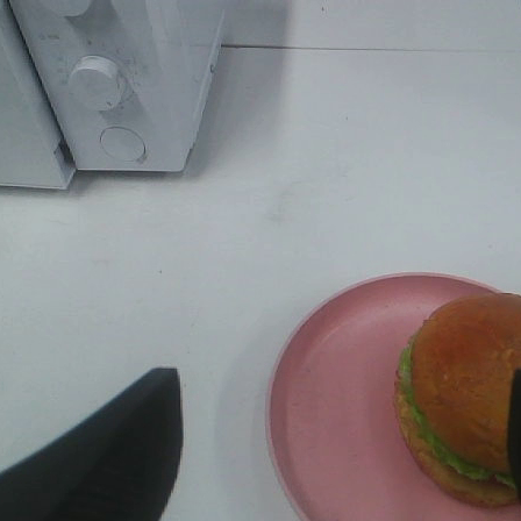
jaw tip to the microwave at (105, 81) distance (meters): 0.392
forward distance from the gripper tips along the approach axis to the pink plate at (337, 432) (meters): 0.204
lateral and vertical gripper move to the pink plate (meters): left by 0.003 / down by 0.164
